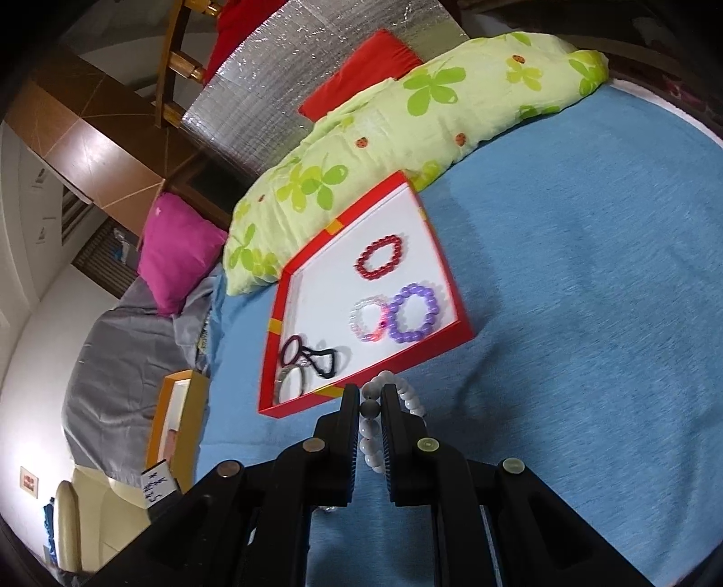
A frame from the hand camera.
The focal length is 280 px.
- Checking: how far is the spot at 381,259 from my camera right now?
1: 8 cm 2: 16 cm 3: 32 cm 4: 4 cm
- 3
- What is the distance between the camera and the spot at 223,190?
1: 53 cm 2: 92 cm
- 2
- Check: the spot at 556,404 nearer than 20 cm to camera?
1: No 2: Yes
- 2
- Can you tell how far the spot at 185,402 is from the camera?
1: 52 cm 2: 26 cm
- 1
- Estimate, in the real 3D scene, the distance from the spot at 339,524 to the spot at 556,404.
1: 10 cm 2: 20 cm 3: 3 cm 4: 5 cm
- 2
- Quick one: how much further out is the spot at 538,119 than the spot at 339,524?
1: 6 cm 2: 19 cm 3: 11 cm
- 1
